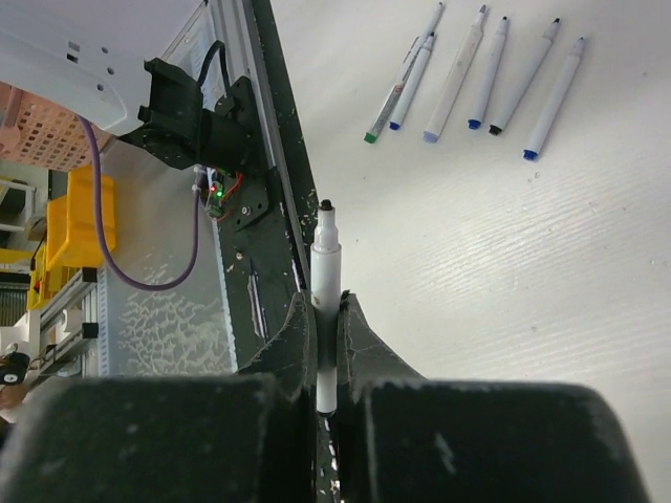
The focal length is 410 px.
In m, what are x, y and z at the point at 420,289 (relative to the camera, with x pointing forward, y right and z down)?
(0.328, 0.068, 0.029)

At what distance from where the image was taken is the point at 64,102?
1.113ft

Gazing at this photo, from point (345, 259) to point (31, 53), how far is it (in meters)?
0.291

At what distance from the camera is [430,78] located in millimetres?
347

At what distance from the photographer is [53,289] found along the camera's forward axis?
9.818 feet

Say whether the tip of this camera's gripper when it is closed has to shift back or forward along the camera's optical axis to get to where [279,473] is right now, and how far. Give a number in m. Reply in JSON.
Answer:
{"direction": "back", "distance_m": 0.111}

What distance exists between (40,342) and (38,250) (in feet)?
10.122

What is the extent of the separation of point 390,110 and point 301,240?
6.31 inches

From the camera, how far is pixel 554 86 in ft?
0.908

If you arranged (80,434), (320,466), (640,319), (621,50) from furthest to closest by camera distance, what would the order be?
(621,50), (640,319), (320,466), (80,434)

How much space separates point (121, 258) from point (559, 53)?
696 mm

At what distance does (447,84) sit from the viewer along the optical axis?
327 millimetres

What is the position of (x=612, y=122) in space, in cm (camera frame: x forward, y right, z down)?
(25.4, 17.4, -8.2)

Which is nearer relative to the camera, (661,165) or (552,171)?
(661,165)

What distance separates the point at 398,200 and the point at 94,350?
656 millimetres

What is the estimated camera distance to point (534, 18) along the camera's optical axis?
11.58 inches

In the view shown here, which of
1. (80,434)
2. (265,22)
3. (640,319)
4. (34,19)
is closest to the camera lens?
(80,434)

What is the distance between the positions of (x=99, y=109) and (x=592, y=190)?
0.389m

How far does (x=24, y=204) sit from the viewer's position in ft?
13.278

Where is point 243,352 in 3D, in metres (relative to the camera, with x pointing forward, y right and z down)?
(0.453, -0.102, 0.111)

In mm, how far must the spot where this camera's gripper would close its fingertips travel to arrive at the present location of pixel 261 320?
307

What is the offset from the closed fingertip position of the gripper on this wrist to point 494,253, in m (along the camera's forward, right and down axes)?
(0.143, 0.116, -0.017)

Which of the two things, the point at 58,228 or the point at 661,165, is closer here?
the point at 661,165

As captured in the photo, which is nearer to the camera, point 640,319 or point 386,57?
point 640,319

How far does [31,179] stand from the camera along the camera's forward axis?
407.2 centimetres

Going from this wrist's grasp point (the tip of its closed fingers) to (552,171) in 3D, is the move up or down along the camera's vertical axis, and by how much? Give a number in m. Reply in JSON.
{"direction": "up", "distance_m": 0.072}

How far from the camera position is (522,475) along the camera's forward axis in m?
0.030
